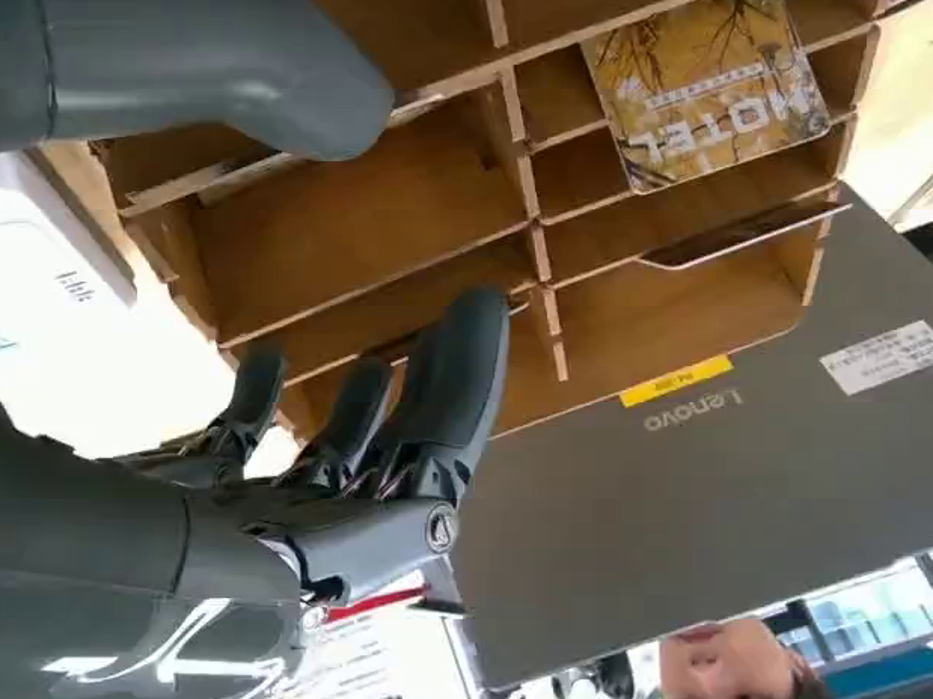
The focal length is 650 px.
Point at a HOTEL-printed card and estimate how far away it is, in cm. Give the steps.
Pixel: (707, 83)
Edge pixels: (609, 119), (802, 53)
Apparent span = sqrt((802 - 609)^2 + (119 - 53)^2) = 204 px
Real span: about 5.4 cm
Distance = focal length * real span / apparent span = 650 * 5.4 / 204 = 17.2 cm
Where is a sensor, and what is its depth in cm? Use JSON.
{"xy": [76, 303], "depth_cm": 28.3}
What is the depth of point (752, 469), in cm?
39.1
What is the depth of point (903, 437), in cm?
37.3
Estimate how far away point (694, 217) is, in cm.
21.3
